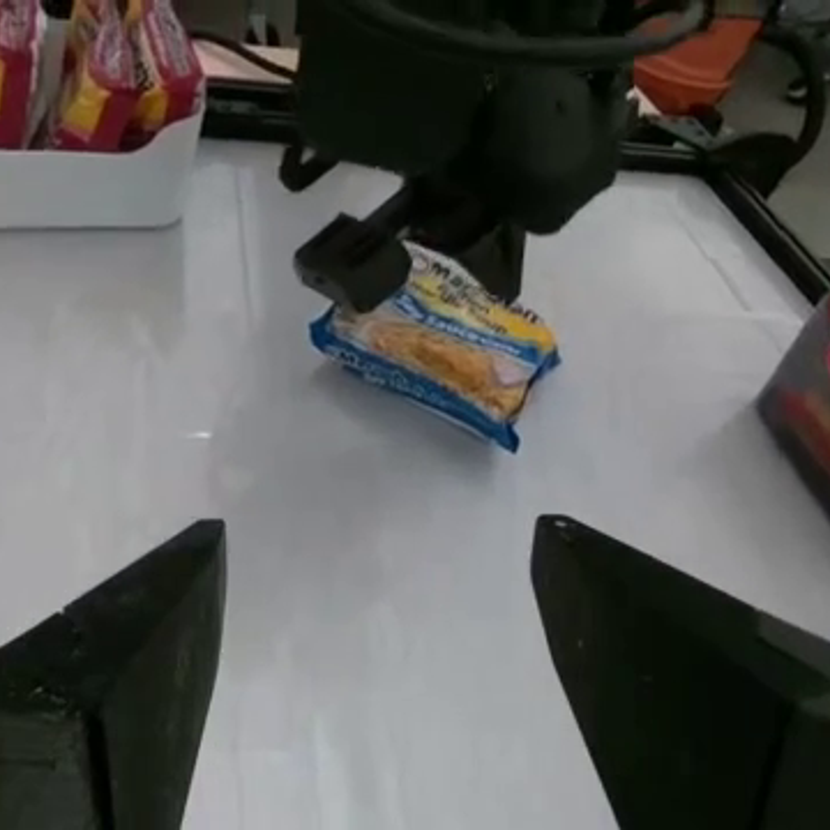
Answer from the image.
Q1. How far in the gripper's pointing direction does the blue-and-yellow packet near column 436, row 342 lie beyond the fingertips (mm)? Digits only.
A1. 302

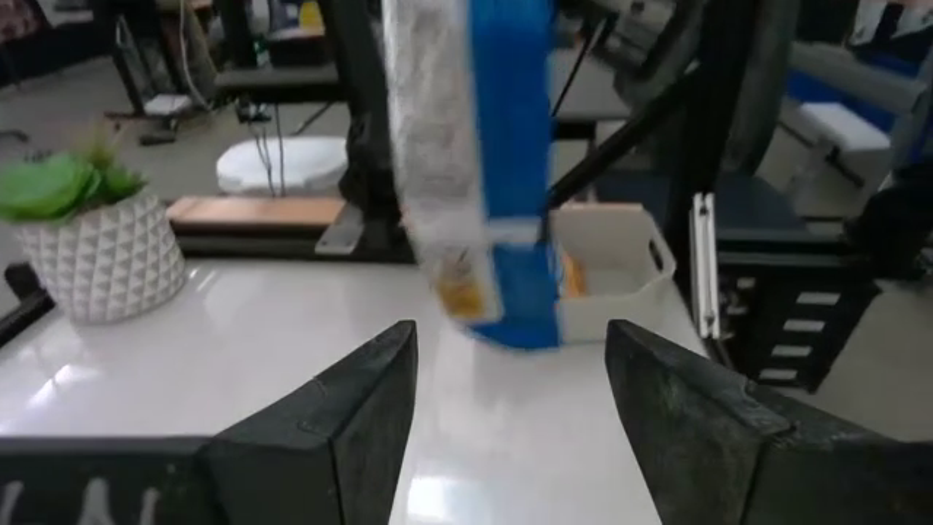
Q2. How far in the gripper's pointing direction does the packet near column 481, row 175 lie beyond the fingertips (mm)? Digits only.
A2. 22

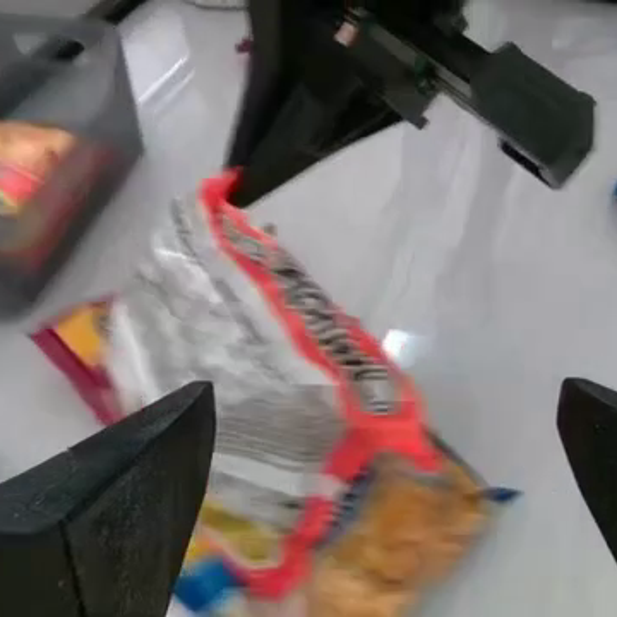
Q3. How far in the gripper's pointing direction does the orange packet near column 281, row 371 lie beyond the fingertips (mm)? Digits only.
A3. 52

